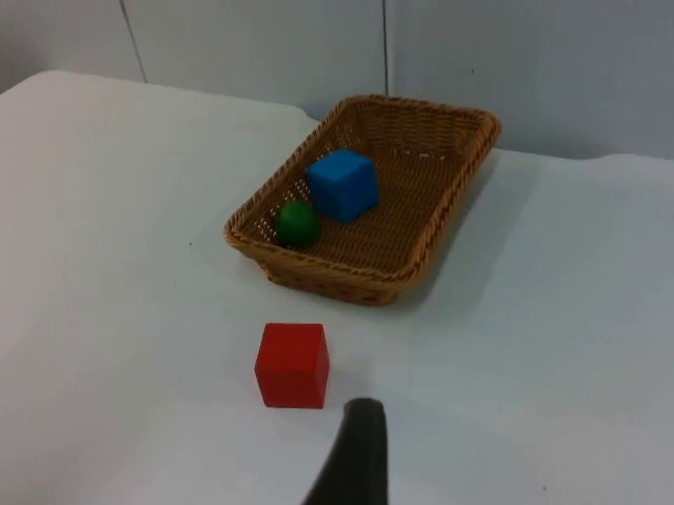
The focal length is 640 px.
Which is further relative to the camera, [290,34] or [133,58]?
[133,58]

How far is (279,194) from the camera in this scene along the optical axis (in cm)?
64.1

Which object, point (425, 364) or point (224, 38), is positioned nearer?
point (425, 364)

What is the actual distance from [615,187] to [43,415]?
592 mm

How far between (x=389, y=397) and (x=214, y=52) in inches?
23.55

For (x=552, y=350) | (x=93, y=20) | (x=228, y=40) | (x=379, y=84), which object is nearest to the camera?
(x=552, y=350)

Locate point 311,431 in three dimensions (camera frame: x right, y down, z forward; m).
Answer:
(-0.019, 0.123, 0.491)

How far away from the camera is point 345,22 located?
0.775 metres

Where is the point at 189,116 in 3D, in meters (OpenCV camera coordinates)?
(-0.206, -0.218, 0.904)

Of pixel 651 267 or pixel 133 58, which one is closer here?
pixel 651 267

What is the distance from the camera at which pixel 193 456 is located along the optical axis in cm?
48.6

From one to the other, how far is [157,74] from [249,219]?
479 mm

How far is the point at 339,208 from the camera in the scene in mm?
645

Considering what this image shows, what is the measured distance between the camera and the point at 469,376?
0.516 m

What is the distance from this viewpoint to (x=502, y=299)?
1.891 feet

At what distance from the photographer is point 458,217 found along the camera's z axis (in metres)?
0.673

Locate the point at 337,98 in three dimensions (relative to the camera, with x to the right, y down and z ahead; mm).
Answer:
(2, -230, 853)

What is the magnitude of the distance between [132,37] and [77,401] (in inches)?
24.14

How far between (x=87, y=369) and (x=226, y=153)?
358mm

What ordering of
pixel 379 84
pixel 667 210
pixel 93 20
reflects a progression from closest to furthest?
1. pixel 667 210
2. pixel 379 84
3. pixel 93 20

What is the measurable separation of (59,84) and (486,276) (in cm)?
77.9

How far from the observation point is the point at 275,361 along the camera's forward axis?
1.572 ft

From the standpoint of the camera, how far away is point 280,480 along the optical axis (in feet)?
1.519
